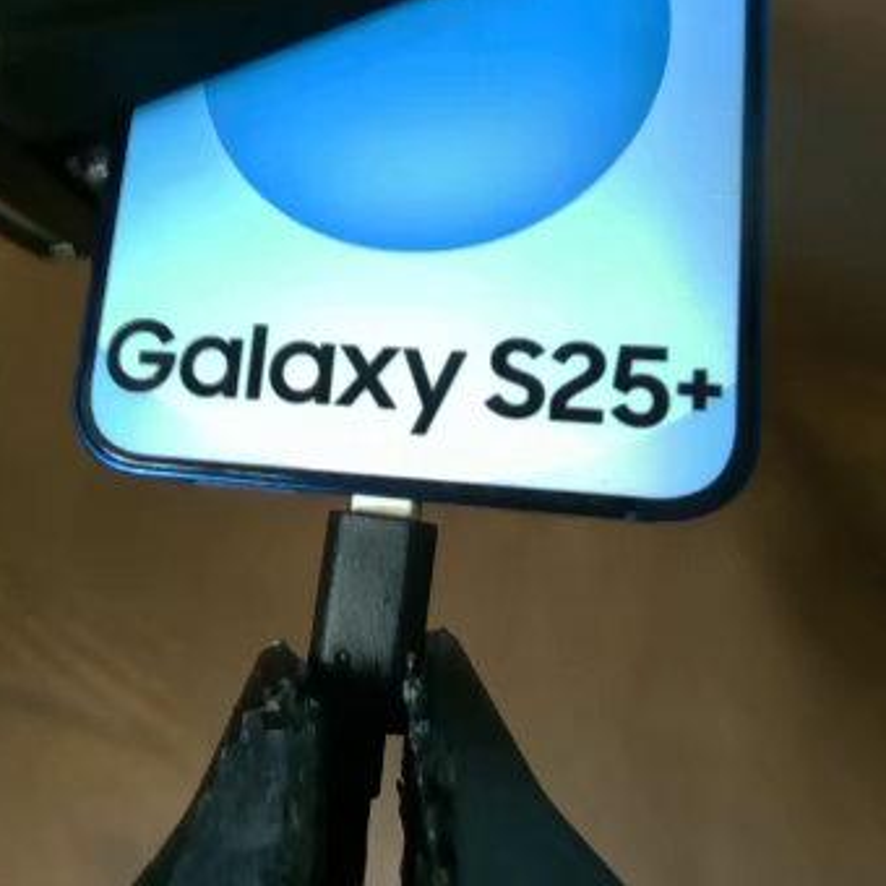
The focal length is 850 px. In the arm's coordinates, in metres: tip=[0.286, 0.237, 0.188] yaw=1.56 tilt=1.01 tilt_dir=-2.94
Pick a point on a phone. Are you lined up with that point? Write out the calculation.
Phone: at (428, 264)
Going straight down, the gripper lands at: (537, 850)
Offset right in the image ≈ 0.018 m, after correcting for the viewing angle (in raw pixels, the point is left of the landing spot)
Offset up in the image ≈ 0.044 m
Image right, in the arm's axes = (cos(yaw), sin(yaw)) = (cos(1.56), sin(1.56)) = (0.011, 1.000)
Image up, in the arm's axes = (-sin(yaw), cos(yaw)) = (-1.000, 0.011)
Move = offset right × image right + offset up × image up = 0.018 × (0.011, 1.000) + 0.044 × (-1.000, 0.011) = (-0.044, 0.018) m
New position = tip + move = (0.286, 0.237) + (-0.044, 0.018) = (0.242, 0.255) m
Distance to move = √((-0.044)² + 0.018²) = 0.048 m
Lined up (within 0.02 m)? 0.048 ≥ 0.02, so no
